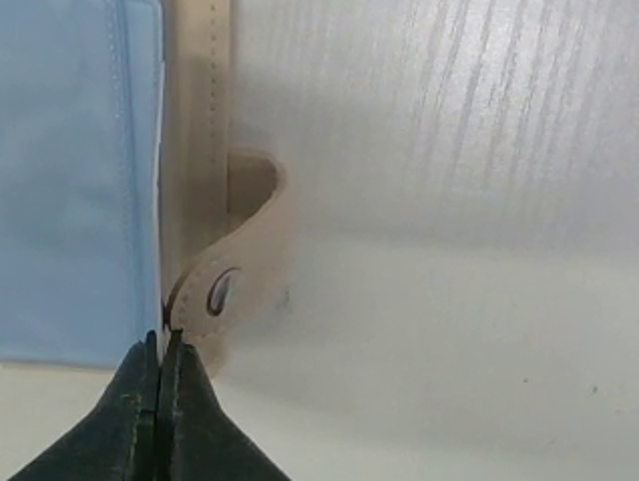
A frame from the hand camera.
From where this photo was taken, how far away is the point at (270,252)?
16.6 centimeters or so.
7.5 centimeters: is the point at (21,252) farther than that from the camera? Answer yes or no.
yes
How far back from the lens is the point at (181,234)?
Its depth is about 17.7 centimeters.
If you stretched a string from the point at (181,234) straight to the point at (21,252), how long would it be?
About 3.9 centimeters.
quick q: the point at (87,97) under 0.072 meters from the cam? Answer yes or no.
no
